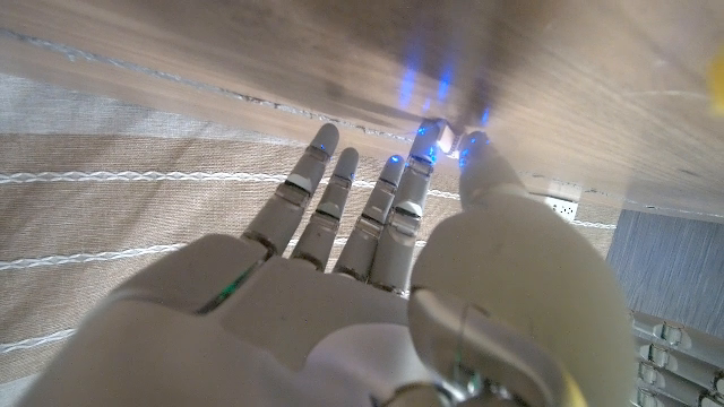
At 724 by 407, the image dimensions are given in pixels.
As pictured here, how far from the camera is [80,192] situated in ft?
1.160

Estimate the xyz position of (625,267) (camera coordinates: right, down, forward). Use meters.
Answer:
(1.454, 0.285, 1.423)

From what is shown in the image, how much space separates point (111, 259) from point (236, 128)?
0.845 ft

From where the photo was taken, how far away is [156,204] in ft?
1.264

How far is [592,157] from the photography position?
0.158 meters

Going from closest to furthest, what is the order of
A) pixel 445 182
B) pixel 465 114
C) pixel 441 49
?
pixel 441 49 < pixel 465 114 < pixel 445 182

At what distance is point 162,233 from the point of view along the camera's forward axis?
39.5 cm

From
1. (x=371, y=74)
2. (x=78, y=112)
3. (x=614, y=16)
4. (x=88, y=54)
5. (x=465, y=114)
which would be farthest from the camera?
(x=78, y=112)

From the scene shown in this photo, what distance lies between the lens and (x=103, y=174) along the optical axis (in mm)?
359

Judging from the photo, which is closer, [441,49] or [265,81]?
[441,49]

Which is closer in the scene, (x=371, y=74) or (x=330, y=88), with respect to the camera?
(x=371, y=74)

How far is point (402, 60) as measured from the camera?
0.081m

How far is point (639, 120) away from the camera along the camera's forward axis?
91 millimetres

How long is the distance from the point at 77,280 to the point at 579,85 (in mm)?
577

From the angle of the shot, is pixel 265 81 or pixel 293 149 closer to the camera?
pixel 265 81

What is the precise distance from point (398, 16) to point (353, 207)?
0.438 m

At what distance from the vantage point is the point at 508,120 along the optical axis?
0.116 m

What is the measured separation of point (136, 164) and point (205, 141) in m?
0.096

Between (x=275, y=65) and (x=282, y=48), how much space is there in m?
0.020

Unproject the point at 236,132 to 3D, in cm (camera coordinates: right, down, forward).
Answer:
(-20.7, -11.8, 40.6)

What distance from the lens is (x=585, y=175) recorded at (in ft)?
0.758

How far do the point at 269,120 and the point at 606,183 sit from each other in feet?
1.140

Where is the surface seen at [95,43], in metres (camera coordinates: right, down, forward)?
(-0.133, -0.077, 0.125)
